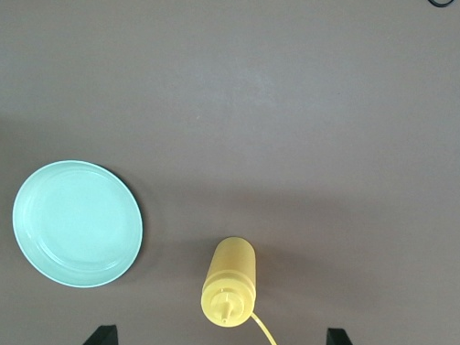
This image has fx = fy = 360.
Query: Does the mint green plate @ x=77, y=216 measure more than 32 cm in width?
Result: No
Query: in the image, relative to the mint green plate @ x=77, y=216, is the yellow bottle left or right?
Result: Right
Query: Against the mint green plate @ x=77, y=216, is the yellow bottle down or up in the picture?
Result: Down
